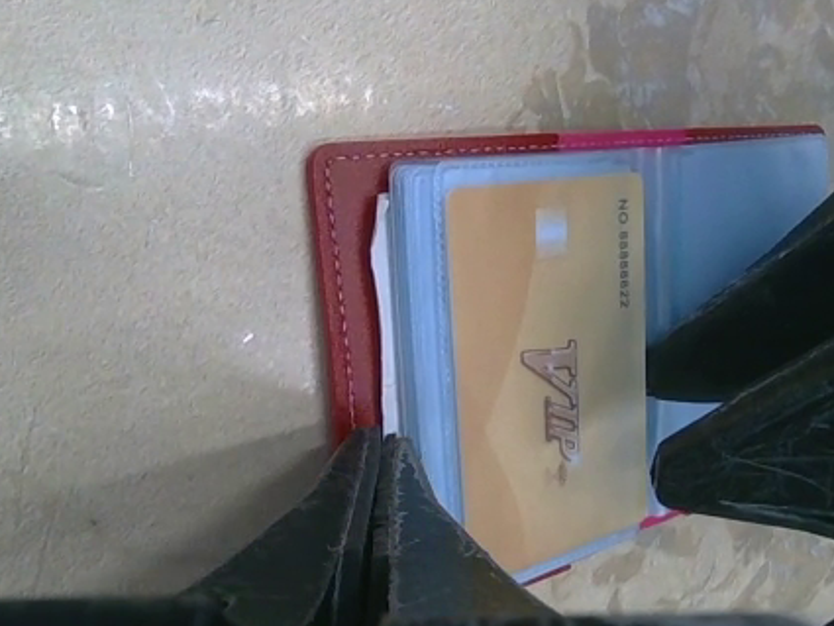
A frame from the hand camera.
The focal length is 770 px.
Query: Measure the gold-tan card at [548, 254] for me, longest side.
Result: 8.4 centimeters.
